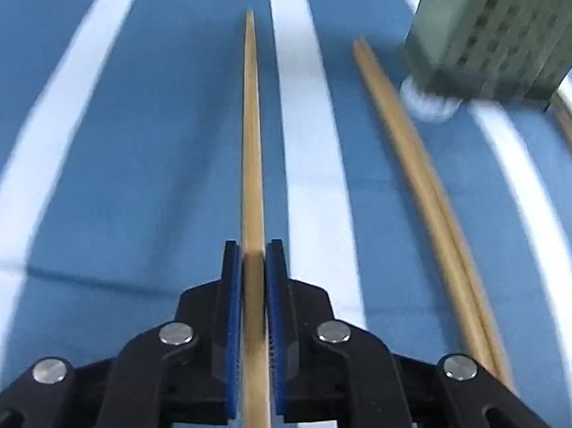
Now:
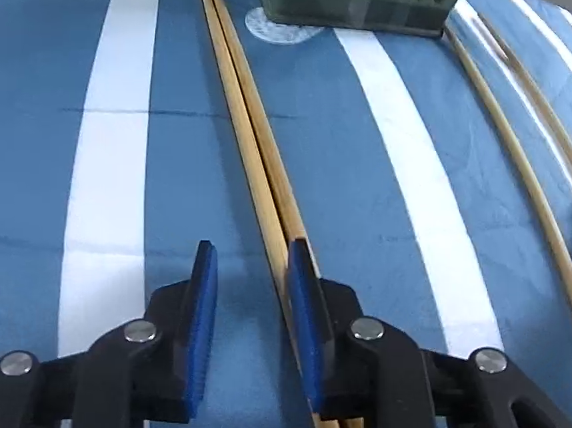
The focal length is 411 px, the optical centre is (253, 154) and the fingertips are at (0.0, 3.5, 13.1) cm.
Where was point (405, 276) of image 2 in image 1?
[539, 322]
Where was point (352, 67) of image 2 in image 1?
[492, 140]
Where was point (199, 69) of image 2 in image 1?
[376, 141]
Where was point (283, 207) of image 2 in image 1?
[469, 272]
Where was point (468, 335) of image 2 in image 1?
out of view
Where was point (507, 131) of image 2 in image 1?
out of view
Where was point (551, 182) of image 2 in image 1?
out of view
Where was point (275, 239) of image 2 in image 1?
[460, 297]
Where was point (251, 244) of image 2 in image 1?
[439, 301]
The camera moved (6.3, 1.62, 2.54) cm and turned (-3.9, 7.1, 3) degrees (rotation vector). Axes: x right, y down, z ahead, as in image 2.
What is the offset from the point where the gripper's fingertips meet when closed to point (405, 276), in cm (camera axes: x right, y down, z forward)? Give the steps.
Same point in image 1: (539, 322)
Lens distortion: too large to triangulate
Estimated depth ≈ 14.0 cm
Right of the camera ≈ 5.6 cm
Down from the camera ≈ 4.5 cm
From the fingertips = (right, down, depth) − fingertips = (5.6, 4.5, 14.0) − (0.0, 3.5, 13.1) = (5.6, 1.0, 0.9) cm
If I closed now, would that point be between the fingertips? no
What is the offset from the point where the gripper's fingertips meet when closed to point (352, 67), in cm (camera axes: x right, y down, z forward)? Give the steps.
Same point in image 1: (492, 140)
Lens distortion: too large to triangulate
Estimated depth ≈ 21.1 cm
Right of the camera ≈ 5.2 cm
Down from the camera ≈ -4.7 cm
From the fingertips = (right, down, depth) − fingertips = (5.2, -4.7, 21.1) − (0.0, 3.5, 13.1) = (5.2, -8.2, 8.0) cm
If I closed now, would that point be between the fingertips? no
